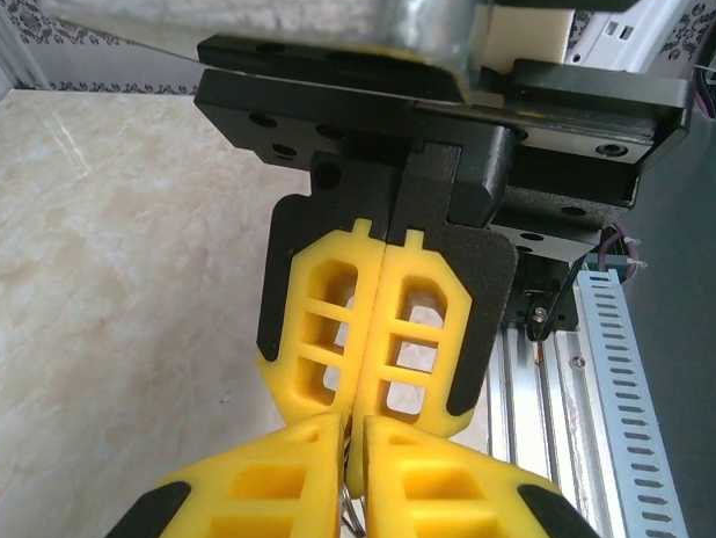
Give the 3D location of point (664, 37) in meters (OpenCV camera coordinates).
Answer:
(0.211, -0.159, 0.315)

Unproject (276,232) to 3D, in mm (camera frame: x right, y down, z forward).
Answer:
(-18, -8, 101)

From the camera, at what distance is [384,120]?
93 millimetres

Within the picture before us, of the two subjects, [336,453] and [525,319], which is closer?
[336,453]

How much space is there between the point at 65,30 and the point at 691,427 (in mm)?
923

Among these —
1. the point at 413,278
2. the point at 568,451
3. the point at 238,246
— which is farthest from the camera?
the point at 238,246

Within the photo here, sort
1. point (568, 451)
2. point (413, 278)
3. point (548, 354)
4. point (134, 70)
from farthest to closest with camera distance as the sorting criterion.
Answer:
point (134, 70), point (548, 354), point (568, 451), point (413, 278)

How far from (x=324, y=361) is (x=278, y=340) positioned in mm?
12

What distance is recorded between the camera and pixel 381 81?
9.2 centimetres

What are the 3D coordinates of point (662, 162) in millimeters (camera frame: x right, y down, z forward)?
(359, -125, 539)

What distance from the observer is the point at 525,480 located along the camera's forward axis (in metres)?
0.07

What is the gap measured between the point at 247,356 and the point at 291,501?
0.36 metres

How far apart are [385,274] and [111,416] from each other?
14.53 inches

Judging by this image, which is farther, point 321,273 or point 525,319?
point 525,319

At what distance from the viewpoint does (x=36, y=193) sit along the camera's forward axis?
0.55 meters

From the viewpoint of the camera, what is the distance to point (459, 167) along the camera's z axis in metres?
0.09

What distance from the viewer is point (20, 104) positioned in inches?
26.35

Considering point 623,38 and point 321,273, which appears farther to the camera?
point 623,38

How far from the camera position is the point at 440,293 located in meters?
0.10

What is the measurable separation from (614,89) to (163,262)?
46.1cm

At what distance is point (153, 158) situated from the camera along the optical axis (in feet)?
1.90

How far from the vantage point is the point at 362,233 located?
97mm

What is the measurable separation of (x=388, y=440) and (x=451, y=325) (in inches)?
1.07
